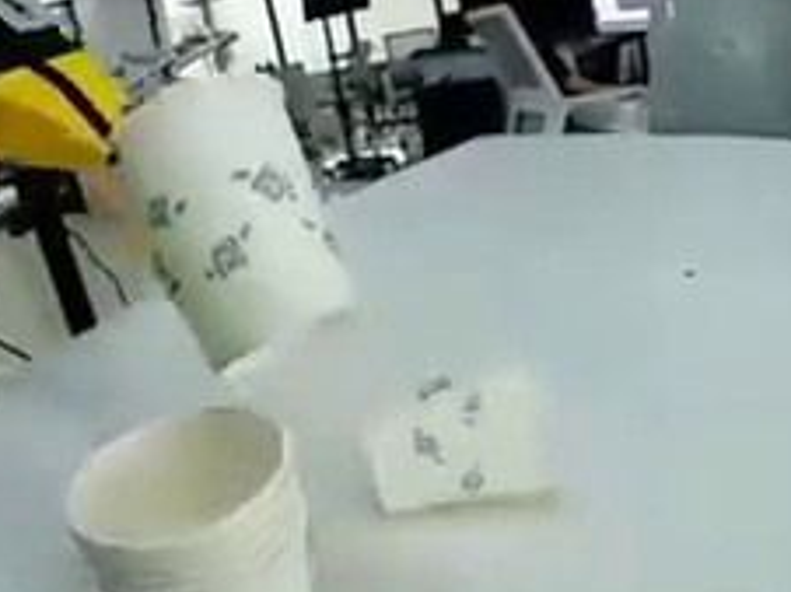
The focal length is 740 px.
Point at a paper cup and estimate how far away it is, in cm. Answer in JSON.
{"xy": [463, 443], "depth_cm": 34.9}
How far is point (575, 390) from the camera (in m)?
0.424
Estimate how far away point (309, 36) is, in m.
5.373
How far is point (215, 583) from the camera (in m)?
0.204
